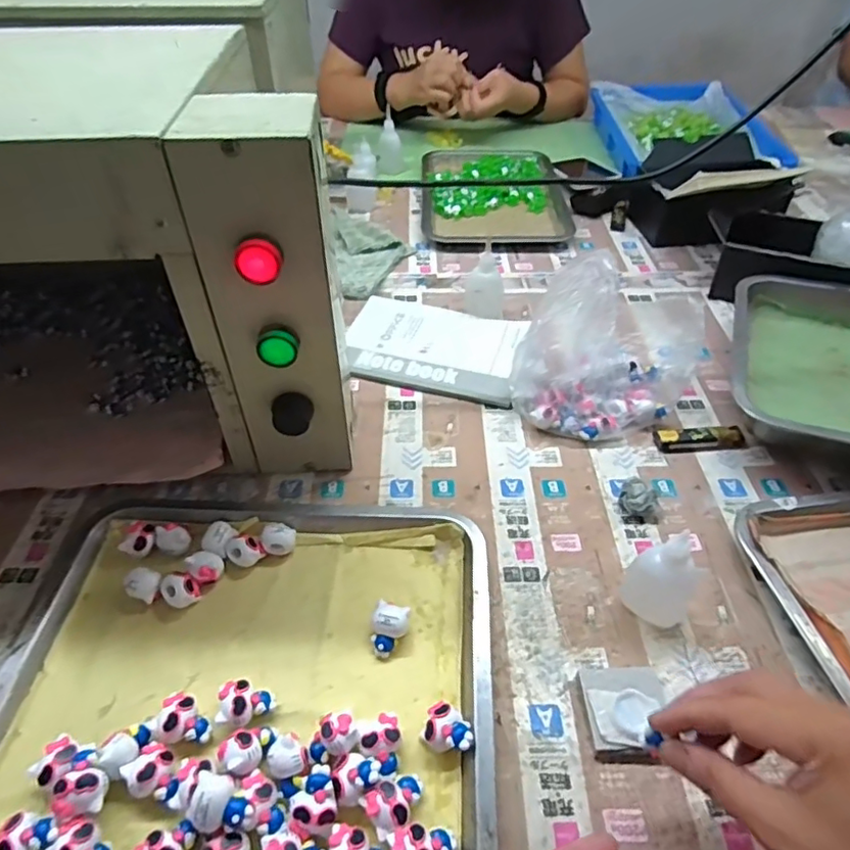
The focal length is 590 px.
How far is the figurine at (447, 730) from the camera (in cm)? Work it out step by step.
Endpoints: (420, 734), (473, 734)
True span ≈ 3.2 cm
Span in the image = 473 - 420 = 53 px
Distance from the camera = focal length × true span / span in the image = 590 × 3.2 / 53 = 35.6 cm
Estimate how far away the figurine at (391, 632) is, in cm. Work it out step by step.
Endpoints: (383, 600), (383, 659)
True span ≈ 4.1 cm
Span in the image = 659 - 600 = 59 px
Distance from the camera = focal length × true span / span in the image = 590 × 4.1 / 59 = 41.0 cm
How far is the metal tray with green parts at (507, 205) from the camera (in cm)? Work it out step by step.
Endpoints: (421, 210), (572, 210)
True span ≈ 23.4 cm
Span in the image = 572 - 421 = 151 px
Distance from the camera = focal length × true span / span in the image = 590 × 23.4 / 151 = 91.4 cm
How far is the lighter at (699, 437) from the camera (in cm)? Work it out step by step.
Endpoints: (653, 441), (744, 437)
True span ≈ 8.5 cm
Span in the image = √((744 - 653)² + (441 - 437)²) = 91 px
Distance from the camera = focal length × true span / span in the image = 590 × 8.5 / 91 = 55.1 cm
